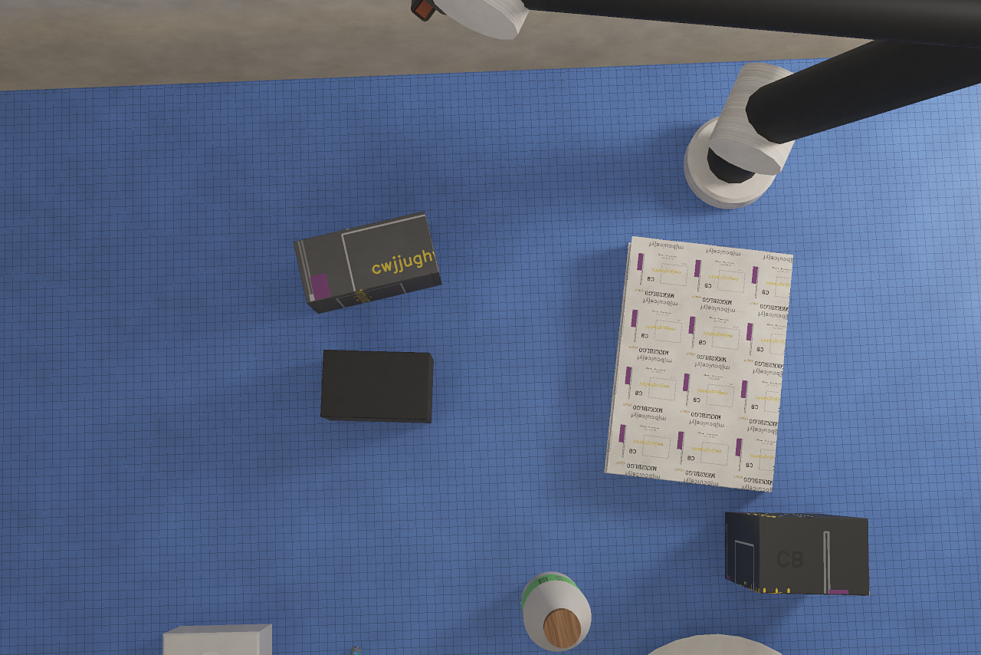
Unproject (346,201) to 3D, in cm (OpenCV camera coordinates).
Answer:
(-14.9, -13.0, 129.5)

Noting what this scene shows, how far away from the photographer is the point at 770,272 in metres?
1.25

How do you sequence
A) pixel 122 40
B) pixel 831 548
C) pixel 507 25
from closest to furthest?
1. pixel 507 25
2. pixel 831 548
3. pixel 122 40

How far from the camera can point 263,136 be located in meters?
1.30

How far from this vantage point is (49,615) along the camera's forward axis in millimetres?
1246

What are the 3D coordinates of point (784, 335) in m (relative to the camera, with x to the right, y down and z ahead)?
(0.291, 0.008, 1.240)

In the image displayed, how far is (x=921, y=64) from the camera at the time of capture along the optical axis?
84.5 cm

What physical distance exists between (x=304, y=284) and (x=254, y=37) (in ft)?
1.15

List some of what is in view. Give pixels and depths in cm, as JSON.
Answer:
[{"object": "bottle", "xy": [555, 612], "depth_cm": 101.6}]

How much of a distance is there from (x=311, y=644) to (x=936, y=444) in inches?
25.83

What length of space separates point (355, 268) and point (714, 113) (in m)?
0.41

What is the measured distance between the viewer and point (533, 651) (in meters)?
1.24

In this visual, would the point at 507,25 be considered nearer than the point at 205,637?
Yes

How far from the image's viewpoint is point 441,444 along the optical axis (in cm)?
126.4

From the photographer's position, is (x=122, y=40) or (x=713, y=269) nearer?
(x=713, y=269)

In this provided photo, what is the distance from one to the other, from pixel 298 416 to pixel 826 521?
524 mm

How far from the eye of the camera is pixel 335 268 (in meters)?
1.21

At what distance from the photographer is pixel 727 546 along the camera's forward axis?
4.047ft
